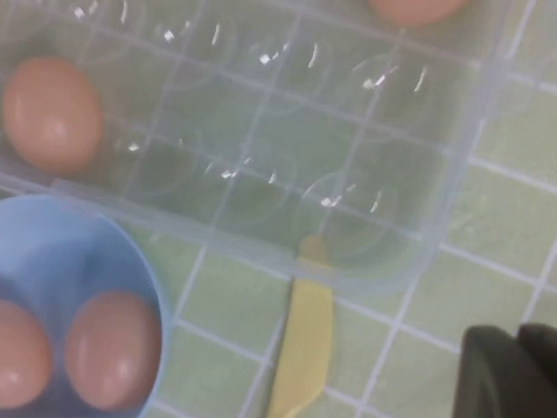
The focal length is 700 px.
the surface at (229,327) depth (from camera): 13 inches
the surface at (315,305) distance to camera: 13 inches
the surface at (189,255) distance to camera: 14 inches
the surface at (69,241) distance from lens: 14 inches
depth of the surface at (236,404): 13 inches
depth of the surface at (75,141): 12 inches
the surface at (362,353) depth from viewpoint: 13 inches
